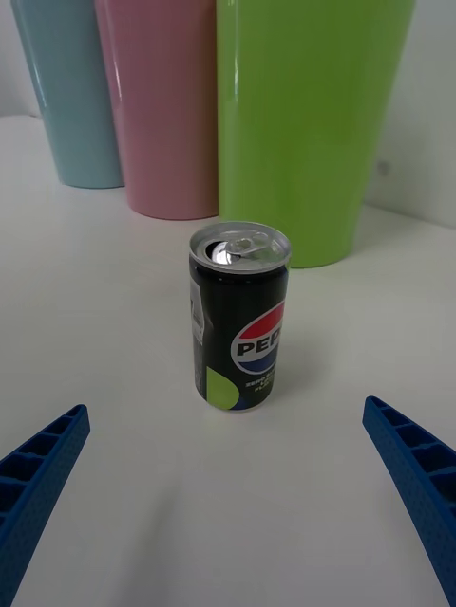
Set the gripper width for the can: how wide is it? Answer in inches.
1.9 inches

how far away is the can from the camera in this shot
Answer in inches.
6.8 inches

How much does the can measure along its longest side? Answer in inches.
4.4 inches

